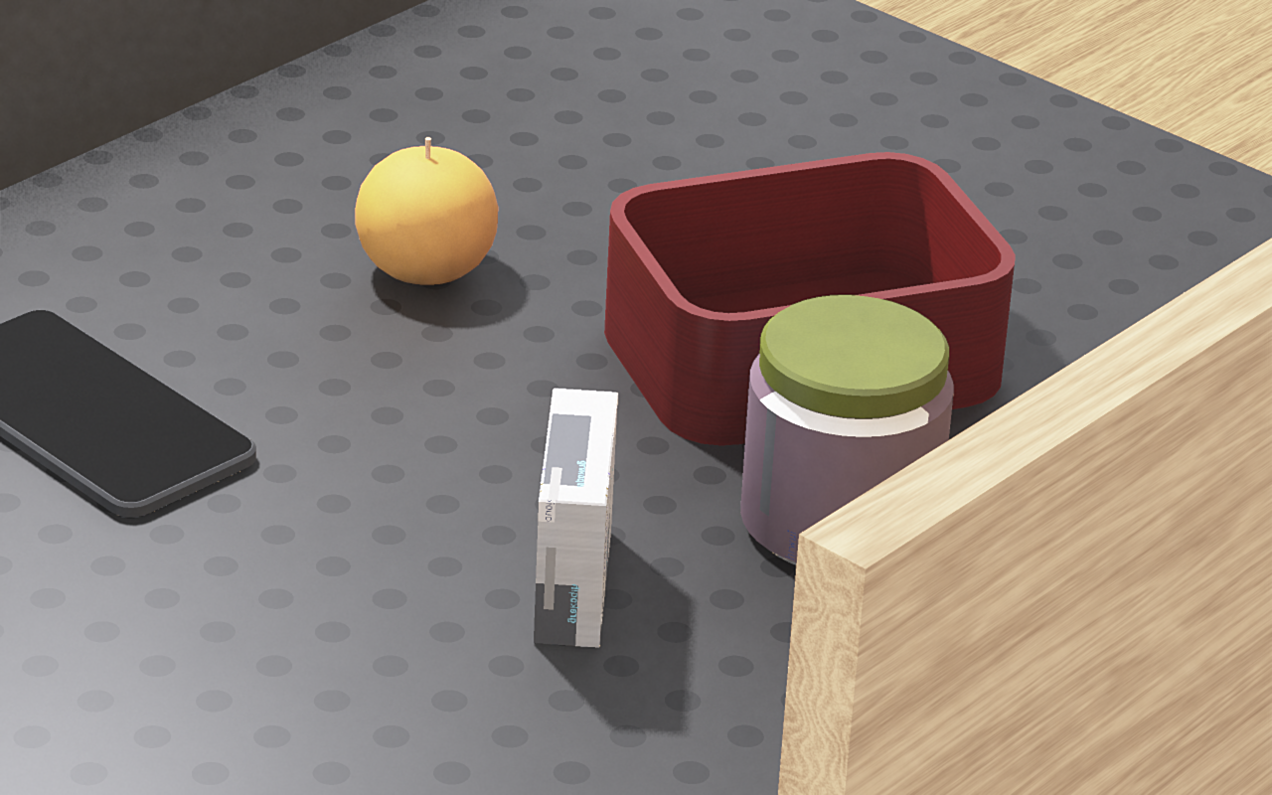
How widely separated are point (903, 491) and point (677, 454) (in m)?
0.818

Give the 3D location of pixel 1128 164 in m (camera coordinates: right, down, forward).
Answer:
(0.252, -0.119, 2.000)

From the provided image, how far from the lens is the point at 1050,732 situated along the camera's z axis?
101.5cm

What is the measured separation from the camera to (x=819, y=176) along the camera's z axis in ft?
6.067

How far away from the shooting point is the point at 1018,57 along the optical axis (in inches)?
147.20

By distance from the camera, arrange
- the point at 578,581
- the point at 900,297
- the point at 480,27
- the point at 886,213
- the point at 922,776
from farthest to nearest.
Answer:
the point at 480,27
the point at 886,213
the point at 900,297
the point at 578,581
the point at 922,776

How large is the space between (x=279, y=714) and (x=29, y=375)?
0.269 metres

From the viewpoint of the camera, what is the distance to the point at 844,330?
1.666 meters

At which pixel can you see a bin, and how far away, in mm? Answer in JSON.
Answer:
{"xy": [791, 261], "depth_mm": 1870}

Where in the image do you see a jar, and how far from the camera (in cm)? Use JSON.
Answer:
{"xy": [838, 410], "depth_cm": 163.2}

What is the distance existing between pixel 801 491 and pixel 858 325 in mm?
76

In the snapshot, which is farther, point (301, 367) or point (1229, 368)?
point (301, 367)

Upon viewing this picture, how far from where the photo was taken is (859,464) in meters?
1.641

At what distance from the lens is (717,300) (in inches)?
73.27

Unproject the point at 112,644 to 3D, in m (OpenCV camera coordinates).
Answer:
(-0.216, 0.102, 1.612)

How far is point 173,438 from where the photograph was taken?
172.9cm

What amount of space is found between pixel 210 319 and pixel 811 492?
0.336 m

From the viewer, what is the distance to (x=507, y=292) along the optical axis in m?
1.864

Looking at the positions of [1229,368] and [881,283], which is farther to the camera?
[881,283]
